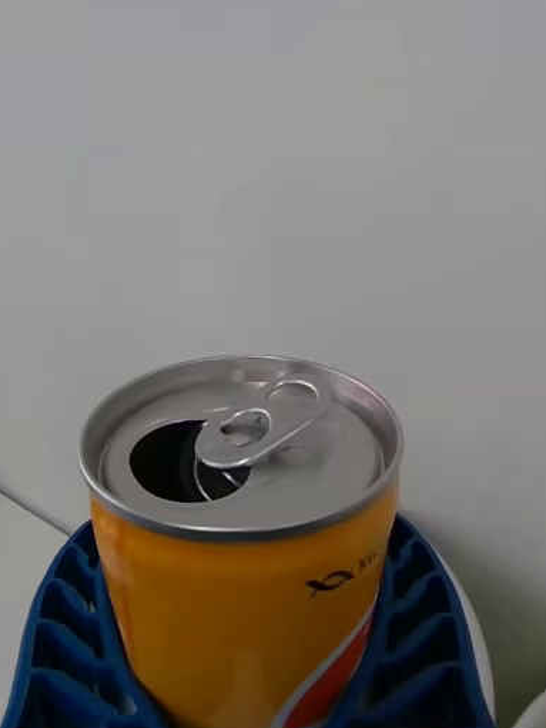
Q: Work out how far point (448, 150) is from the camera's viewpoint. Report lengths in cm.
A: Around 21.2 cm.
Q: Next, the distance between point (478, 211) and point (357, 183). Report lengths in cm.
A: Around 5.1 cm.
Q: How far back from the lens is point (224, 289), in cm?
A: Around 31.0 cm.
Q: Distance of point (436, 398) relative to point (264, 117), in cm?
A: Around 15.2 cm.
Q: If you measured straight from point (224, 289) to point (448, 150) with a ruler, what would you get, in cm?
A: Around 14.1 cm.
